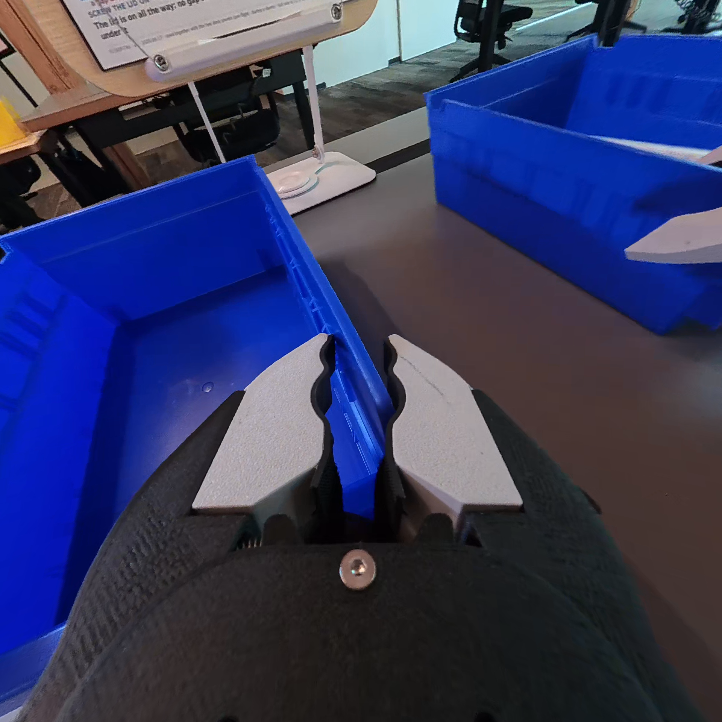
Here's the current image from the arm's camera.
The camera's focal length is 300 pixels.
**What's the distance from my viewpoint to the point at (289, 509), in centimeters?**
Around 6.7 centimeters

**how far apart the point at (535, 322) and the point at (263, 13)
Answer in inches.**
Around 15.9 inches

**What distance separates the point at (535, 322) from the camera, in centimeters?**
Around 23.1 centimeters

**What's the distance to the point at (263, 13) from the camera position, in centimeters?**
Around 30.7 centimeters

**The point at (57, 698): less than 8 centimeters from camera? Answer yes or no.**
Yes

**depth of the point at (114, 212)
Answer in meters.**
Around 0.250 meters

